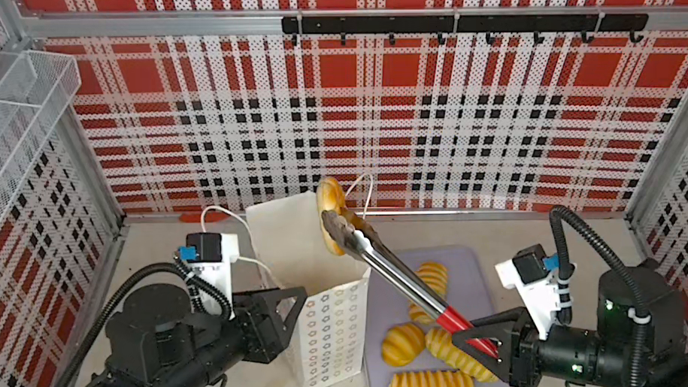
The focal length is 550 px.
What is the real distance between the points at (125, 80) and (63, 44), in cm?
11.0
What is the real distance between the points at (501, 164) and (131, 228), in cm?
82.7
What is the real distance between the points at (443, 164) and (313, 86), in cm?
33.9
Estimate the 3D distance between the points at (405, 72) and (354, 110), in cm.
12.6
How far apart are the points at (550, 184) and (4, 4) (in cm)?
107.8
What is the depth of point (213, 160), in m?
1.170
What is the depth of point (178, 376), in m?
0.522
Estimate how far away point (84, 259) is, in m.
1.161
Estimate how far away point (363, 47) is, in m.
0.972
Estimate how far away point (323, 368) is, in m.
0.928
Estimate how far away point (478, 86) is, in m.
1.041
